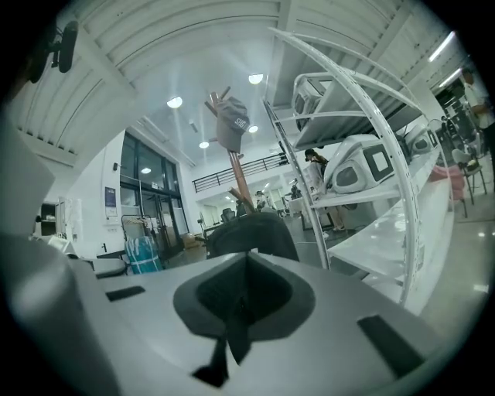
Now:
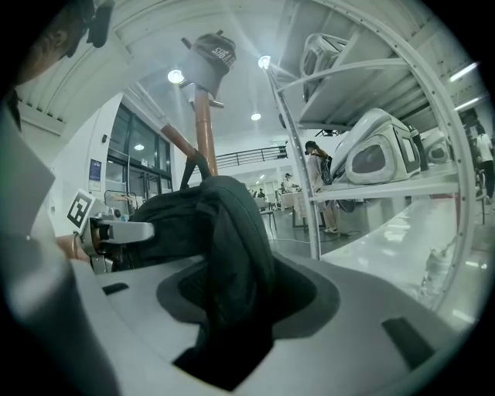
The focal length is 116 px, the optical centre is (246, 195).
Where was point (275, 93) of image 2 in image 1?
[273, 123]
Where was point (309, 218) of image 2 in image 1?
[313, 222]
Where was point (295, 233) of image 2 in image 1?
[305, 235]
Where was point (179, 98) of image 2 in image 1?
[179, 120]
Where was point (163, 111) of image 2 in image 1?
[166, 135]
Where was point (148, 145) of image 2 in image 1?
[155, 168]
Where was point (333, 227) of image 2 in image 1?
[340, 225]
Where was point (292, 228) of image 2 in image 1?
[303, 231]
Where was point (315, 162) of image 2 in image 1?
[315, 168]
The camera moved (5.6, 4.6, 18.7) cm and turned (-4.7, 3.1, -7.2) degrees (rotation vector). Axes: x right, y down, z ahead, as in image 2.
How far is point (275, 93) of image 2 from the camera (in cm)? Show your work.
In image 1: (273, 123)
Lens distortion: too large to triangulate
Estimated depth ~ 57.5 cm
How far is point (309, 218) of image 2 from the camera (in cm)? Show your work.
In image 1: (313, 222)
Lens distortion: too large to triangulate
Estimated depth ~ 54.4 cm
